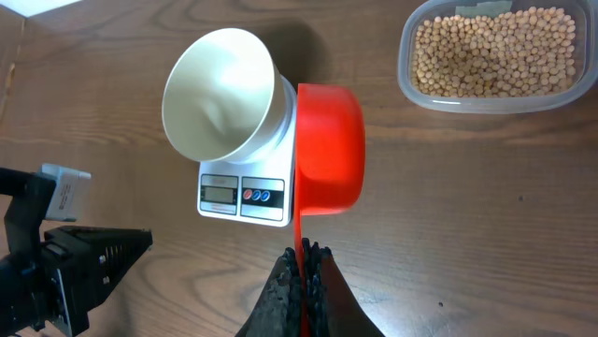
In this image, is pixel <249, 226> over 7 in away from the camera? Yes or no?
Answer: yes
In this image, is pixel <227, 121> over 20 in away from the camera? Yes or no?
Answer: no
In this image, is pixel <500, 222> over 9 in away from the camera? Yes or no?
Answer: yes
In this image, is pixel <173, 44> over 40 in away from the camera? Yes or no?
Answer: no
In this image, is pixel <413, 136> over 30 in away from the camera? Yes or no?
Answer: no
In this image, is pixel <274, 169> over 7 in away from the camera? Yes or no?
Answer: yes
